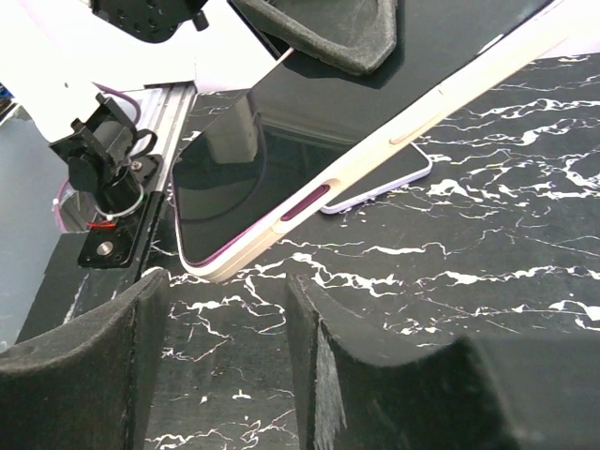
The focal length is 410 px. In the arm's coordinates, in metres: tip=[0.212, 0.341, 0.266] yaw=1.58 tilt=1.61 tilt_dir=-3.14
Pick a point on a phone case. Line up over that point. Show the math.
Phone case: pixel (550, 27)
Going straight down, the gripper lands at: (224, 277)
Gap right in the image ≈ 0.097 m
Gap up in the image ≈ 0.016 m
Image right, in the arm's axes = (cos(yaw), sin(yaw)) = (cos(1.58), sin(1.58)) = (-0.009, 1.000)
Image up, in the arm's axes = (-sin(yaw), cos(yaw)) = (-1.000, -0.009)
Move = gap right × image right + gap up × image up = 0.097 × (-0.009, 1.000) + 0.016 × (-1.000, -0.009) = (-0.017, 0.097) m
Target = tip + move = (0.212, 0.341) + (-0.017, 0.097) = (0.195, 0.438) m
Distance to move = √((-0.017)² + 0.097²) = 0.098 m
Lined up to begin with (within 0.02 m)? 0.098 ≥ 0.02, so no
